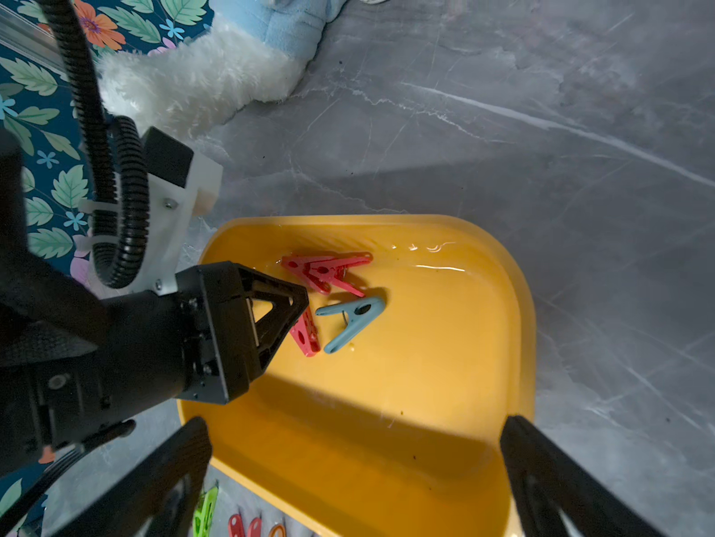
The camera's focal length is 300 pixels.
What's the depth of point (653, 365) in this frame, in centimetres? 16.1 cm
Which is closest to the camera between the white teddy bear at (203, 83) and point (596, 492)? point (596, 492)
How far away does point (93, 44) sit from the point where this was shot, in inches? 18.1 in
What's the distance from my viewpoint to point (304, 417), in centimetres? 24.5 cm
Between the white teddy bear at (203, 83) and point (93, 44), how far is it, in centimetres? 42.8 cm
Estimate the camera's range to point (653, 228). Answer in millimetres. 168 mm
